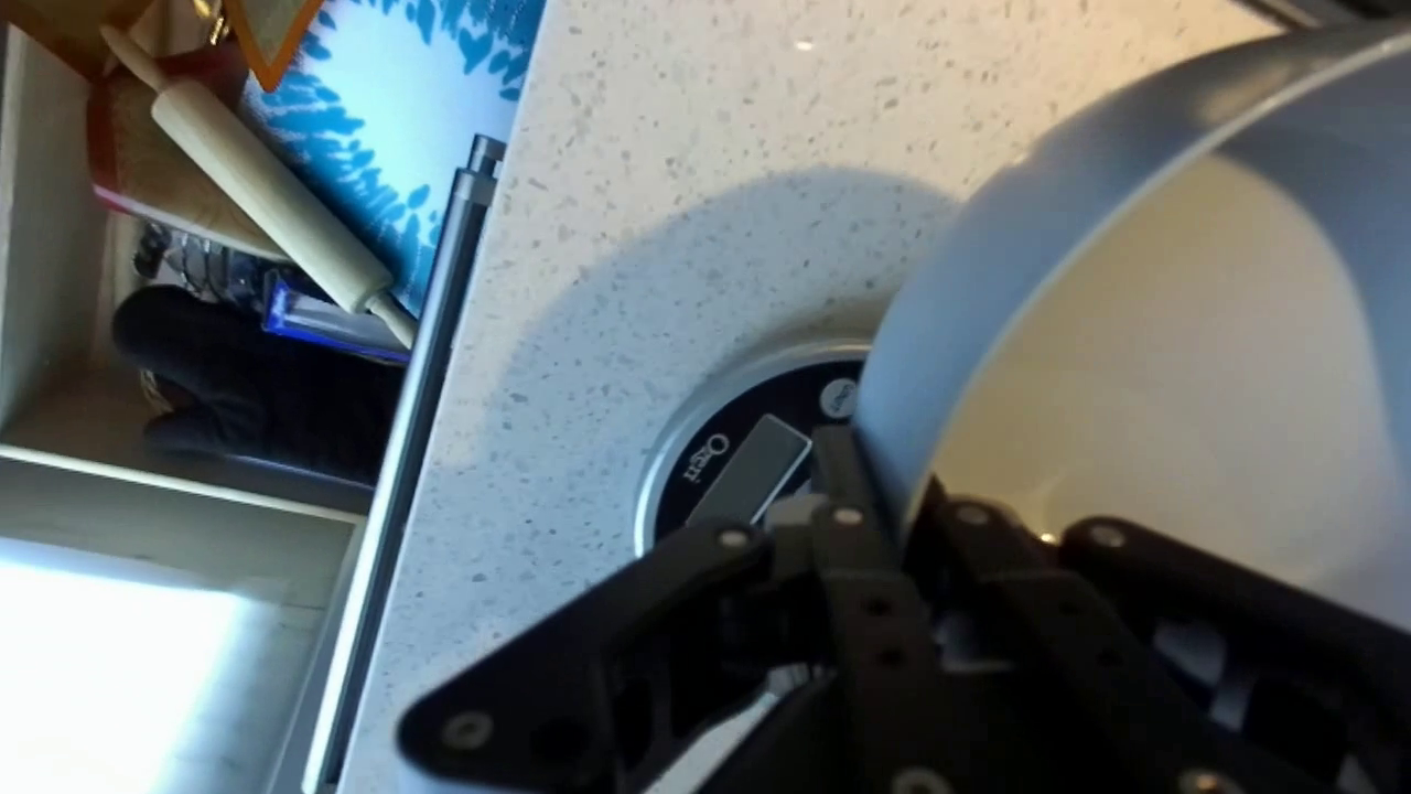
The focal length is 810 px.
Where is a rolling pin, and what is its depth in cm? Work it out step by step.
Pixel: (266, 199)
Opposite edges: (237, 205), (281, 162)
Span in pixels = sqrt((281 - 237)^2 + (205 - 162)^2) = 62 px
Physical span ≈ 6.0 cm
Distance from the camera = focal length * physical span / span in pixels = 810 * 6.0 / 62 = 78.4 cm
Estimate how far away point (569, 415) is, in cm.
29.5
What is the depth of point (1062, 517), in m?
0.207
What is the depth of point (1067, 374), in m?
0.191
